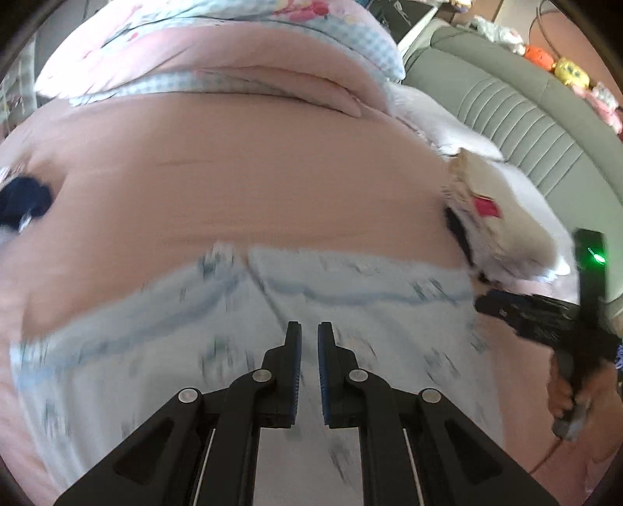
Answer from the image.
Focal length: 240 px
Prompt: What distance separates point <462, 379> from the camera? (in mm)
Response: It's 183 mm away.

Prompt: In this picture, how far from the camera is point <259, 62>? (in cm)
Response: About 38.1 cm.

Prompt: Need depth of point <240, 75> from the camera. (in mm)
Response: I'd estimate 405 mm.

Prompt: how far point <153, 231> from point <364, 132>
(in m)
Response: Best guess: 0.450 m.

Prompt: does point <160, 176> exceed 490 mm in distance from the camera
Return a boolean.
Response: false

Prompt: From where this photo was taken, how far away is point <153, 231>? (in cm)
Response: It's roughly 19.1 cm from the lens.

